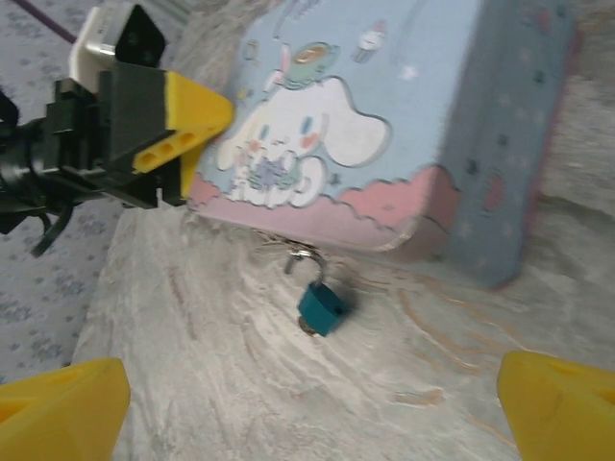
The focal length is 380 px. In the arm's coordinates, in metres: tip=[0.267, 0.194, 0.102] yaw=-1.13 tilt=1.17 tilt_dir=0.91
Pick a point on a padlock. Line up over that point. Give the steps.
Padlock: at (322, 306)
Spot straight below the gripper: (478, 394)
Offset right in the picture ≈ -0.063 m
Offset up in the picture ≈ 0.047 m
Picture right, in the arm's axes = (cos(yaw), sin(yaw)) = (cos(-1.13), sin(-1.13)) = (0.427, -0.904)
Picture up, in the arm's axes = (-sin(yaw), cos(yaw)) = (0.904, 0.427)
Move = offset right × picture right + offset up × picture up = -0.063 × (0.427, -0.904) + 0.047 × (0.904, 0.427) = (0.016, 0.077) m
New position = tip + move = (0.267, 0.194) + (0.016, 0.077) = (0.283, 0.271) m
Distance to move = √(0.016² + 0.077²) = 0.079 m
Lined up before moving (within 0.02 m)? 0.079 ≥ 0.02, so no
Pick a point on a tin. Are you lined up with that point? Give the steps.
Tin: at (384, 126)
Spot straight below the gripper: (478, 394)
Offset right in the picture ≈ 0.025 m (measured in the arm's xy plane; from this camera angle, the point appears left of the landing spot)
Offset up in the picture ≈ 0.073 m
Picture right, in the arm's axes = (cos(yaw), sin(yaw)) = (cos(-1.13), sin(-1.13)) = (0.427, -0.904)
Picture up, in the arm's axes = (-sin(yaw), cos(yaw)) = (0.904, 0.427)
Move = offset right × picture right + offset up × picture up = 0.025 × (0.427, -0.904) + 0.073 × (0.904, 0.427) = (0.077, 0.009) m
New position = tip + move = (0.267, 0.194) + (0.077, 0.009) = (0.344, 0.203) m
Distance to move = √(0.077² + 0.009²) = 0.078 m
Lined up (within 0.02 m)? 0.078 ≥ 0.02, so no
